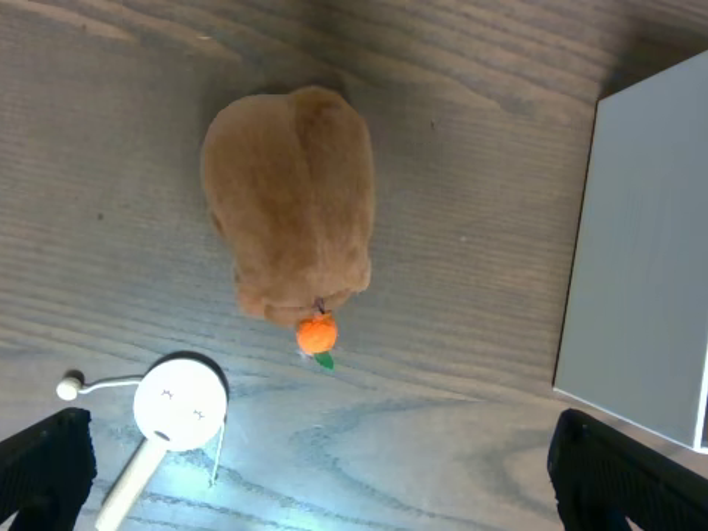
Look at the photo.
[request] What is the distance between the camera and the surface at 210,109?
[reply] about 27.2 centimeters
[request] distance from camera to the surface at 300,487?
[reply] about 28.3 centimeters
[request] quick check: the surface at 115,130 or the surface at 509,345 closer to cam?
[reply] the surface at 115,130
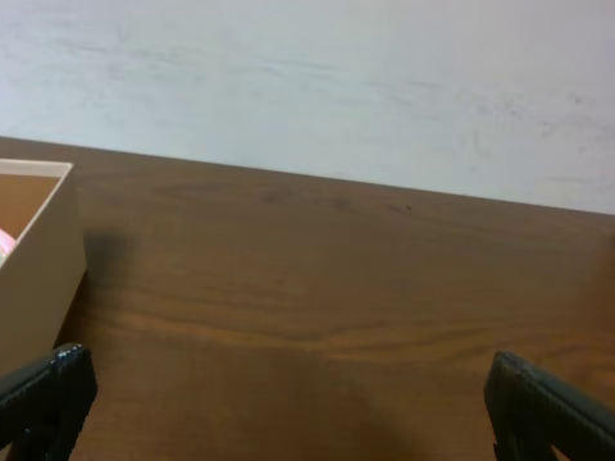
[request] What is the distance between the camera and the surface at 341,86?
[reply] about 55.3 centimeters
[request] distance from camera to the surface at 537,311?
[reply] about 42.2 centimeters
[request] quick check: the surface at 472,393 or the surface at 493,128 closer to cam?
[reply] the surface at 472,393
